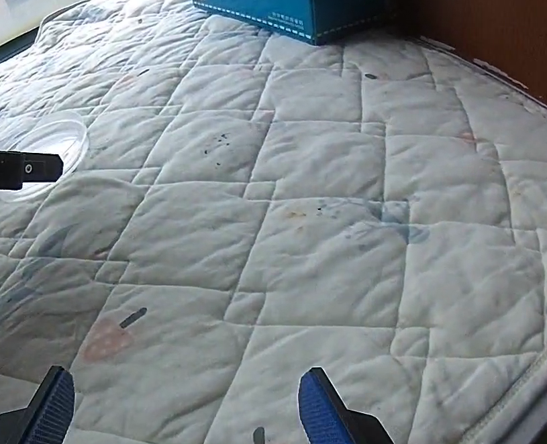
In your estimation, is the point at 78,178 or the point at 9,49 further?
the point at 9,49

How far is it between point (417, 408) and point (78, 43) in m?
0.561

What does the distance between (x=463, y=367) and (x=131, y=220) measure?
7.57 inches

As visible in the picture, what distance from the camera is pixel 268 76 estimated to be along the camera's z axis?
1.080 feet

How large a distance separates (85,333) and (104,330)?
1.0 centimetres

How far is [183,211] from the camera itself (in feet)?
0.761

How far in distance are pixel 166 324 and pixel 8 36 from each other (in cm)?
64.3

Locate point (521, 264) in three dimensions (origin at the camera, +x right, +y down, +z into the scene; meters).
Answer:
(0.129, 0.017, 0.184)

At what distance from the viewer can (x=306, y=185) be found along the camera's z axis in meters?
0.235

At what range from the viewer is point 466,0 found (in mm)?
299

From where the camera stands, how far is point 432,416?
0.465 ft

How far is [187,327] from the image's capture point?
180mm

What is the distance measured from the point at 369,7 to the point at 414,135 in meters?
0.185

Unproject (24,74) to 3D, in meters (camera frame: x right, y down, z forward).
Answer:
(-0.312, -0.205, 0.446)

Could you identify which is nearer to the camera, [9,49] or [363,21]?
[363,21]

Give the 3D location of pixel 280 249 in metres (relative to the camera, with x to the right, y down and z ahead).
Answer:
(0.003, 0.013, 0.206)

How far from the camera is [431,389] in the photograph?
15.0 centimetres

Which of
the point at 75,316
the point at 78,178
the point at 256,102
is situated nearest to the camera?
the point at 75,316

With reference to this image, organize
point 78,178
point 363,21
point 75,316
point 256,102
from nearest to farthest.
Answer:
point 75,316 → point 78,178 → point 256,102 → point 363,21

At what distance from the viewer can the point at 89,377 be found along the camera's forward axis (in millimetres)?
166

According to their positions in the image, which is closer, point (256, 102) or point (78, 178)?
point (78, 178)

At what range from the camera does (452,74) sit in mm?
312

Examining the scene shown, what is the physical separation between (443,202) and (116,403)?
0.194m
